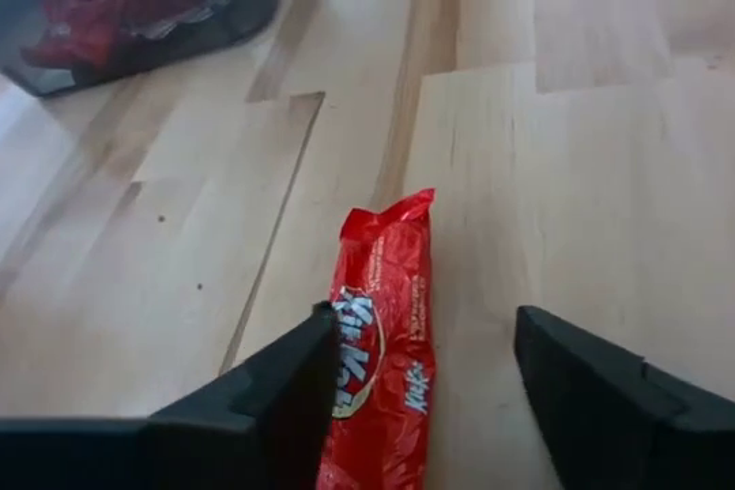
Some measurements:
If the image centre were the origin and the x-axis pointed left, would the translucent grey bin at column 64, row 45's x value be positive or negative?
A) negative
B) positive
B
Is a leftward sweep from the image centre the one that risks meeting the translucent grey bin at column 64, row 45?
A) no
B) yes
B
